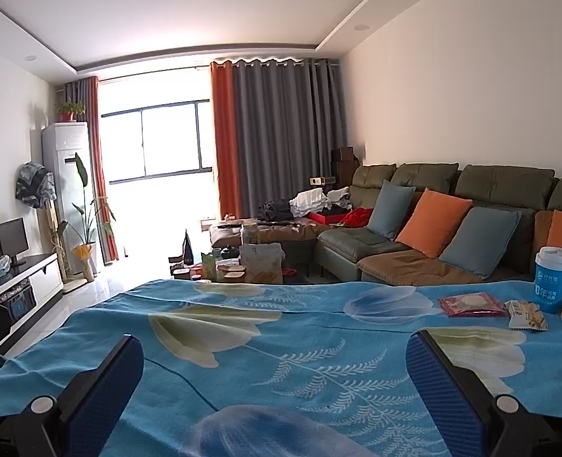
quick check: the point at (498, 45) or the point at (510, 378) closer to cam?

the point at (510, 378)

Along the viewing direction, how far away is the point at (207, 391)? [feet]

0.8 ft

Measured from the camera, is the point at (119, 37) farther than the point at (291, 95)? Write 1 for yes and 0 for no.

0

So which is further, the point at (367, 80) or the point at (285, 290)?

the point at (367, 80)

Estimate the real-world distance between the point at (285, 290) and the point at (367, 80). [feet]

12.2 ft

